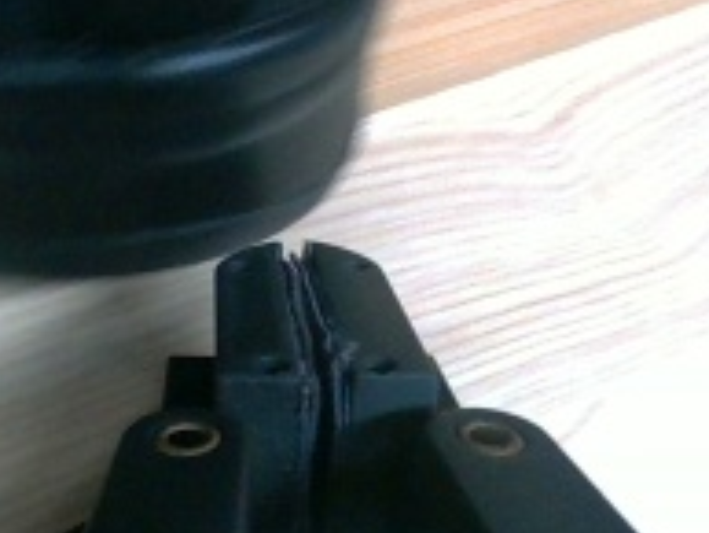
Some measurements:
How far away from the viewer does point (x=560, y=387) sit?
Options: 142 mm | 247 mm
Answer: 142 mm
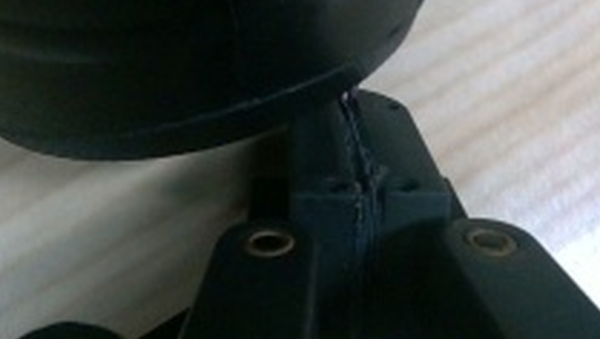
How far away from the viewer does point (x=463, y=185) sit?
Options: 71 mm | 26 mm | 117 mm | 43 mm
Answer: 117 mm
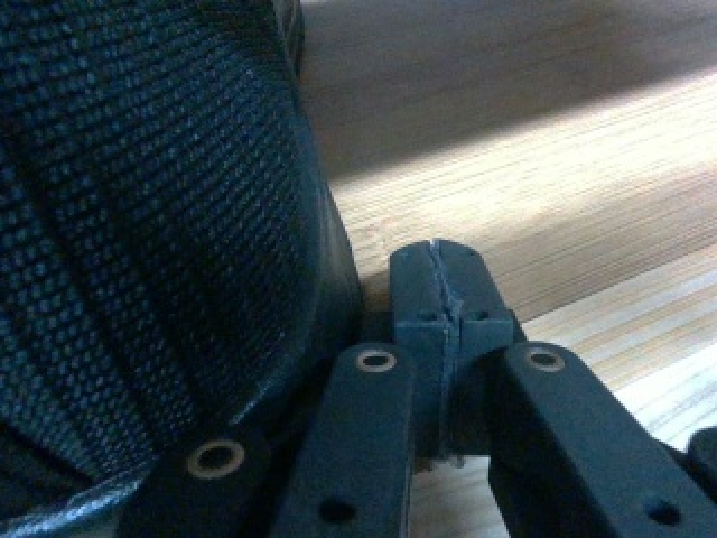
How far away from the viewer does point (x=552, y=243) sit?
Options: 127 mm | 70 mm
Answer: 127 mm
